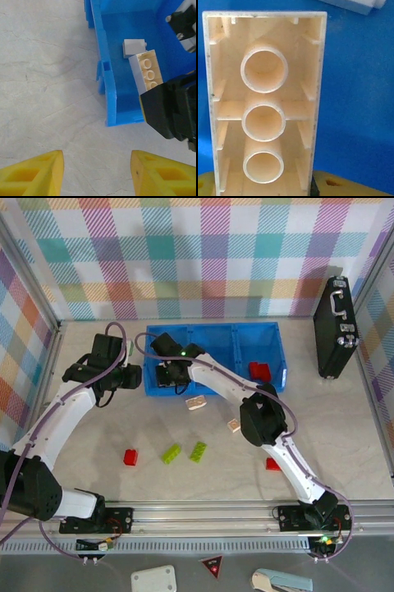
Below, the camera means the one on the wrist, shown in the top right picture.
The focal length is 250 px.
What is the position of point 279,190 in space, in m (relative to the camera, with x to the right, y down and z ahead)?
(-0.005, 0.030, 0.081)

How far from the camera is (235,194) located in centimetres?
7.8

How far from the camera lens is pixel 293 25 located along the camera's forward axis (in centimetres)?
7.0

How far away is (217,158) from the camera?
0.233 feet

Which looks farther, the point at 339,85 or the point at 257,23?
the point at 339,85

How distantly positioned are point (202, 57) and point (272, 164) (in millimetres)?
87

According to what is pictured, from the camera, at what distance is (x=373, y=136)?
145mm

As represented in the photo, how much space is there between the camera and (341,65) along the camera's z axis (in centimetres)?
14.5

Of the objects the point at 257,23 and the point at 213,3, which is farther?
the point at 213,3

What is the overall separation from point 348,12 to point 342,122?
6.3 cm

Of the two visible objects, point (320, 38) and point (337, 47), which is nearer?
point (320, 38)

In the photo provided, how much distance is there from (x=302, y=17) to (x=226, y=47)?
23mm

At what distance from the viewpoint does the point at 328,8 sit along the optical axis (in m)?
0.144

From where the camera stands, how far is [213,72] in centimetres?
6.4

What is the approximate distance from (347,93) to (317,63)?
8.3 cm

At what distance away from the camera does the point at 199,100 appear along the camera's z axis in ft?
0.476

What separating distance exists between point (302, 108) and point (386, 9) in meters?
0.096

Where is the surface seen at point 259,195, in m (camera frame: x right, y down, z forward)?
(-0.012, 0.032, 0.080)

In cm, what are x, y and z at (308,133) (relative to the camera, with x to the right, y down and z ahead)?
(0.4, 1.1, 7.5)

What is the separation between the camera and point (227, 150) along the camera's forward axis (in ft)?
0.260
